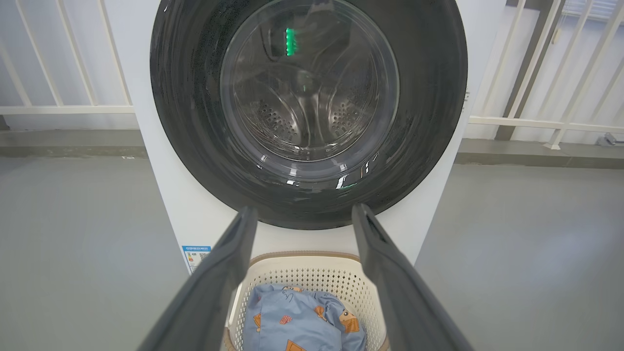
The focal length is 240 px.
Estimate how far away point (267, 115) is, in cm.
45.0
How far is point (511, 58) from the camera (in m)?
1.171
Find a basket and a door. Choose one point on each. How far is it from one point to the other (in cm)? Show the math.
Basket: at (302, 273), depth ≈ 56.2 cm
Door: at (429, 122), depth ≈ 38.4 cm
Difference in the image plane ≈ 38.1 cm
Depth difference = 56.2 - 38.4 = 17.8 cm
Total distance = √(difference in the image plane² + depth difference²) = √(38.1² + 17.8²) = 42.1 cm
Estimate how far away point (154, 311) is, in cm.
53.2
